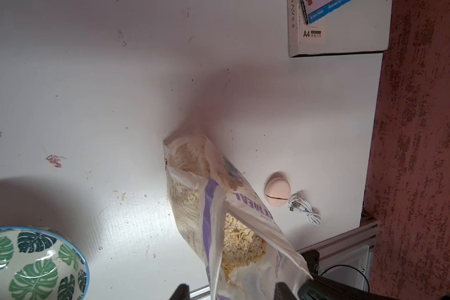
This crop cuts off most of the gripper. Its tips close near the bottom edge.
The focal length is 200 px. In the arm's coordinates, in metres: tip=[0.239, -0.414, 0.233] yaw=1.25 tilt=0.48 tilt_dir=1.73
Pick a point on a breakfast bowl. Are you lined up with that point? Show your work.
Breakfast bowl: at (8, 279)
Where the gripper would land: (212, 258)
Gap right in the image ≈ -0.183 m
Gap up in the image ≈ -0.088 m
Image right, in the arm's axes = (cos(yaw), sin(yaw)) = (cos(1.25), sin(1.25)) = (0.315, 0.949)
Image up, in the arm's axes = (-sin(yaw), cos(yaw)) = (-0.949, 0.315)
Move = gap right × image right + gap up × image up = -0.183 × (0.315, 0.949) + (-0.088) × (-0.949, 0.315) = (0.026, -0.201) m
Target = tip + move = (0.239, -0.414) + (0.026, -0.201) = (0.265, -0.615) m
Length of the move = √(0.026² + (-0.201)²) = 0.203 m
Lined up (within 0.02 m)? 0.203 ≥ 0.02, so no
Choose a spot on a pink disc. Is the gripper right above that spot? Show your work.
Pink disc: at (277, 192)
Where the gripper would land: (212, 258)
Gap right in the image ≈ 0.181 m
Gap up in the image ≈ -0.039 m (as if seen from straight overhead; perspective puts the point's pixel above the landing spot)
Image right, in the arm's axes = (cos(yaw), sin(yaw)) = (cos(1.25), sin(1.25)) = (0.315, 0.949)
Image up, in the arm's axes = (-sin(yaw), cos(yaw)) = (-0.949, 0.315)
Move = gap right × image right + gap up × image up = 0.181 × (0.315, 0.949) + (-0.039) × (-0.949, 0.315) = (0.094, 0.159) m
Target = tip + move = (0.239, -0.414) + (0.094, 0.159) = (0.333, -0.255) m
Length of the move = √(0.094² + 0.159²) = 0.185 m
Lined up (within 0.02 m)? 0.185 ≥ 0.02, so no
